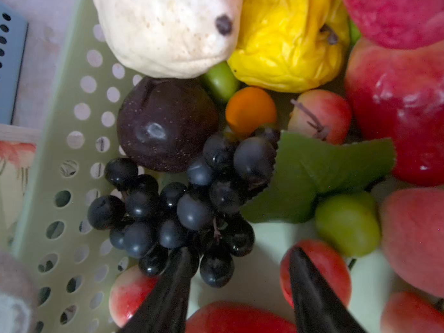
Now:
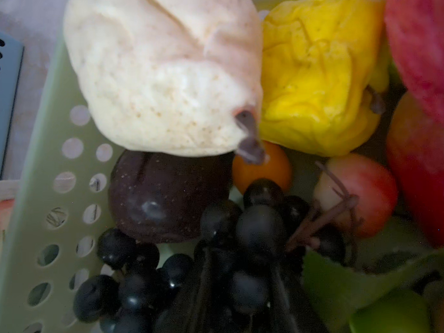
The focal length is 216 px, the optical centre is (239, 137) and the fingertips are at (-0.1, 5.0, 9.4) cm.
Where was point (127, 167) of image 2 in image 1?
[134, 97]
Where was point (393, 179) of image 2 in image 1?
[348, 104]
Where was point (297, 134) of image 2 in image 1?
[271, 61]
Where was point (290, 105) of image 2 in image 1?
[265, 35]
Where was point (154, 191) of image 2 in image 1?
[155, 113]
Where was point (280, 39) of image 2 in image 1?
out of view
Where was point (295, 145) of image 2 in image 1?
[270, 75]
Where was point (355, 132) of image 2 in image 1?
[315, 57]
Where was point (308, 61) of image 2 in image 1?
out of view
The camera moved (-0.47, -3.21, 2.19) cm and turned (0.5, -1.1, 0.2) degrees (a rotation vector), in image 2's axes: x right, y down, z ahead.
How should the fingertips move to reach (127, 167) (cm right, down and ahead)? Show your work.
In image 1: (134, 97)
Lens distortion: small
Without the rotation = (134, 97) rotated by (-0.5, 1.1, -0.2) degrees = (139, 100)
Shift in y = 100 - 167 = -67 px
Pixels from centre = 100 - 137 = -37 px
Depth = (focal length × move down - pixels from centre × move ahead) / shift = (216 × (-3.21) - (-37) × 2.19) / (-67) = (-693.36 - (-81.03)) / (-67) = -612.33 / (-67) = 9.1 cm
Right of the camera = (x - centre x) × depth / focal length = (127 - 239) × 9.1 / 216 = -4.7 cm
Down from the camera = (y - centre y) × depth / focal length = (167 - 137) × 9.1 / 216 = 1.3 cm
From the fingertips = (right, down, depth) - fingertips = (-4.7, 1.3, 9.1) - (-0.1, 5.0, 9.4) = (-4.6, -3.7, -0.3) cm
Between the fingers? no
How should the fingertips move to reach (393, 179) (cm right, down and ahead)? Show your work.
In image 1: (348, 104)
Lens distortion: small
Without the rotation = (348, 104) rotated by (-0.5, 1.1, -0.2) degrees = (353, 105)
Shift in y = 105 - 179 = -74 px
Pixels from centre = 105 - 137 = -32 px
Depth = (focal length × move down - pixels from centre × move ahead) / shift = (216 × (-3.21) - (-32) × 2.19) / (-74) = (-693.36 - (-70.08)) / (-74) = -623.28 / (-74) = 8.4 cm
Right of the camera ≈ 6.1 cm
Down from the camera ≈ 1.5 cm
From the fingertips = (right, down, depth) - fingertips = (6.1, 1.5, 8.4) - (-0.1, 5.0, 9.4) = (6.2, -3.5, -1.0) cm
Between the fingers? no
